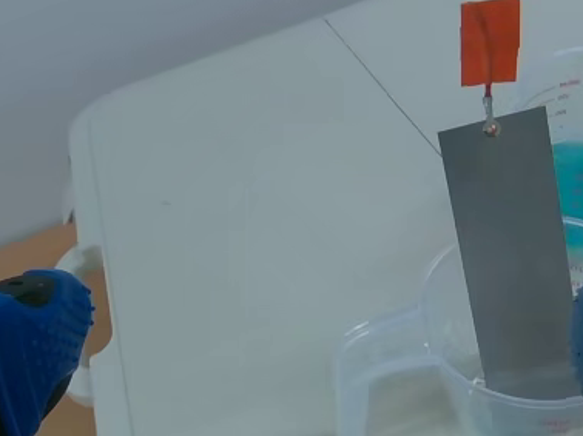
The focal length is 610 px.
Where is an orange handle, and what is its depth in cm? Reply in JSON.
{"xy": [491, 39], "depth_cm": 22.4}
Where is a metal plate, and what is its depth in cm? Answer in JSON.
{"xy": [518, 251], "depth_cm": 26.1}
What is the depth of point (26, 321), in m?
0.093
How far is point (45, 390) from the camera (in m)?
0.100
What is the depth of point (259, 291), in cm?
38.2
